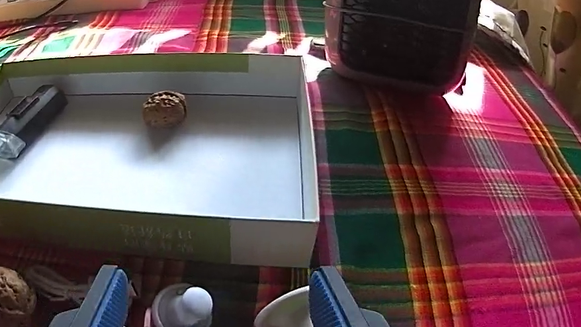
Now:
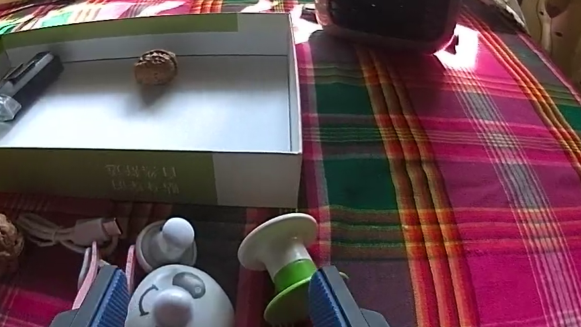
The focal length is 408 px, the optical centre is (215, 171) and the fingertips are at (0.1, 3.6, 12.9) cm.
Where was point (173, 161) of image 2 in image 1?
[189, 226]
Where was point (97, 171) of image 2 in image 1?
[109, 227]
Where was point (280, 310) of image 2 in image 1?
out of view
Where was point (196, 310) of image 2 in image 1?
out of view
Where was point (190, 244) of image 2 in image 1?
[208, 314]
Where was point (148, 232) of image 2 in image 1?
[164, 296]
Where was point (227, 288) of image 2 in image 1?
out of view
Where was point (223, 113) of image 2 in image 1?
[235, 161]
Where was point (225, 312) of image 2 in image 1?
out of view
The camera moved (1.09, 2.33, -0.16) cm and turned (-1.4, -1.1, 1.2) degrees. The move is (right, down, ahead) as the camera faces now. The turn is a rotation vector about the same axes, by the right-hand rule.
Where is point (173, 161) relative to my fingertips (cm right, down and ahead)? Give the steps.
Match in image 1: (189, 226)
Lens distortion: small
Corrected for the turn = (189, 226) rotated by (1.4, 1.1, -1.2) degrees = (198, 216)
Disparity in y = 216 - 161 = 55 px
Pixels from centre = 216 - 171 = 45 px
Depth = (focal length · move down - pixels from centre · move ahead) / disparity = (408 · 2.33 - 45 · (-0.16)) / 55 = (950.64 - (-7.2)) / 55 = 957.84 / 55 = 17.4 cm
Right of the camera = (x - centre x) · depth / focal length = (173 - 215) · 17.4 / 408 = -1.8 cm
Down from the camera = (y - centre y) · depth / focal length = (161 - 171) · 17.4 / 408 = -0.4 cm
Offset = (right, down, depth) - fingertips = (-1.8, -0.4, 17.4) - (0.1, 3.6, 12.9) = (-1.9, -4.0, 4.5) cm
Is that point where the fingertips would close? no
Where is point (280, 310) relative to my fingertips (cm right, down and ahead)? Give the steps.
Match in image 1: out of view, so can't triangulate
Estimated depth ≈ 13.7 cm
Right of the camera ≈ 2.3 cm
Down from the camera ≈ 4.9 cm
Offset = (right, down, depth) - fingertips = (2.3, 4.9, 13.7) - (0.1, 3.6, 12.9) = (2.2, 1.3, 0.8) cm
Is that point where the fingertips would close? maybe
